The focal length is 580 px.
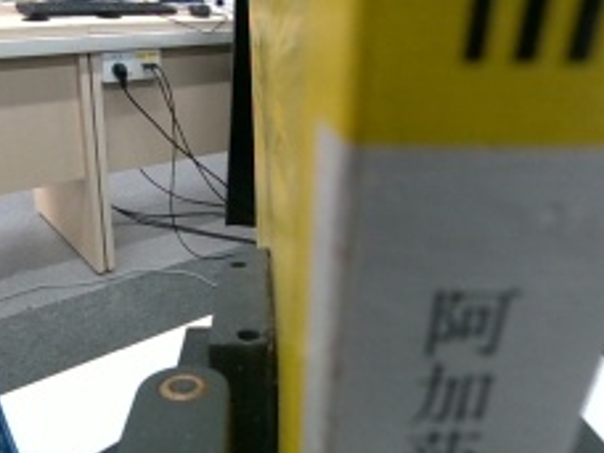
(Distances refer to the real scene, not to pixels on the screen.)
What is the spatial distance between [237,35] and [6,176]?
2.330 feet

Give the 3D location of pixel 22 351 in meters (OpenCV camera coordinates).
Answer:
(-0.715, 0.318, 1.412)

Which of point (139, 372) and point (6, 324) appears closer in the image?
point (139, 372)

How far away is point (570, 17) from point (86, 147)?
1689 millimetres

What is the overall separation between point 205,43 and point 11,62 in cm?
53.6

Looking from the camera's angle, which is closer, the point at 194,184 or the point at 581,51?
the point at 581,51

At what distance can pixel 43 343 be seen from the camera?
4.754 ft

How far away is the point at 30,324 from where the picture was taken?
4.959 ft

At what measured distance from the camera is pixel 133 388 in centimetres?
41.5

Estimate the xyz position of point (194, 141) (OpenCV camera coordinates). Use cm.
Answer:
(-33.7, -26.2, 179.0)

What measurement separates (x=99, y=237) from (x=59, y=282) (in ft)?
0.598

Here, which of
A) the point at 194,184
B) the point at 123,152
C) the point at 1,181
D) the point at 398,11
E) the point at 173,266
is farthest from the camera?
the point at 194,184

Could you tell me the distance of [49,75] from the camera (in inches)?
57.00

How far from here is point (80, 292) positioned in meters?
1.678

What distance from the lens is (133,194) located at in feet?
7.475

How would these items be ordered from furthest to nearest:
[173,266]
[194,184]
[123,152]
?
[194,184] → [173,266] → [123,152]

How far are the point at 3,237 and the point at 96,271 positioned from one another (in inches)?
16.47

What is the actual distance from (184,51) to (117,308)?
762 millimetres

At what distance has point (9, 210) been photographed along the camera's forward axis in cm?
213.1

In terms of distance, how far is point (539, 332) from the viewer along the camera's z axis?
0.041m

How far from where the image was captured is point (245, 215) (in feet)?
5.609

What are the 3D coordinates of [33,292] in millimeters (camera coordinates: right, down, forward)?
(-799, 197, 1651)
